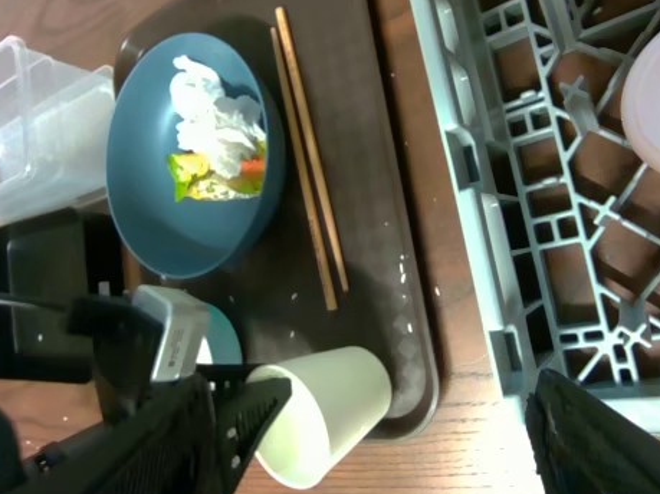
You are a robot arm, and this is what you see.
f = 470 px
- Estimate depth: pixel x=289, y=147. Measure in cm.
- 38.4 centimetres.
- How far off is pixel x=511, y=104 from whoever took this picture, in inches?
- 10.8 inches.
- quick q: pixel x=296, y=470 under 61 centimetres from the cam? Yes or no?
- Yes.
